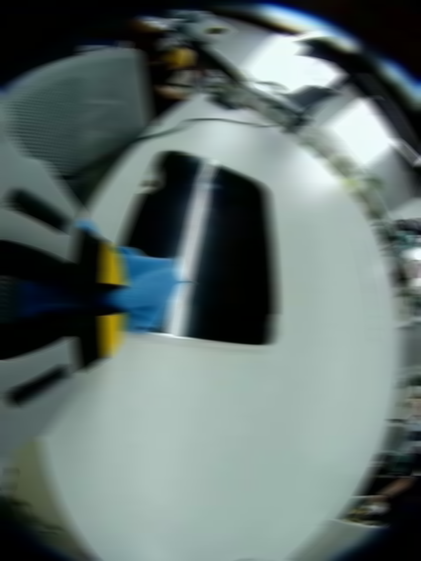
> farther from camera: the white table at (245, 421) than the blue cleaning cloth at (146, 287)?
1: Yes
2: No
1
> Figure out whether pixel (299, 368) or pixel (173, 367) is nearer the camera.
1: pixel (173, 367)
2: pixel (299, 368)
1
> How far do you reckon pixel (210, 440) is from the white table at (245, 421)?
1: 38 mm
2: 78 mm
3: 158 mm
1
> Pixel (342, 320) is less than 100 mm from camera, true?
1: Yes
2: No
2
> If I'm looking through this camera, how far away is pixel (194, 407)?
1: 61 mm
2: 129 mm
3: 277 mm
2
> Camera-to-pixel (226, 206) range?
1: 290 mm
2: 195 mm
2
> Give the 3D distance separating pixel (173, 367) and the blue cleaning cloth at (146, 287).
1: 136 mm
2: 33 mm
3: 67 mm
3
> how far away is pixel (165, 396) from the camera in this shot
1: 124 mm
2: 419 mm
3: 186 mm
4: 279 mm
1
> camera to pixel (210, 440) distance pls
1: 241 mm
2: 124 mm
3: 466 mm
2
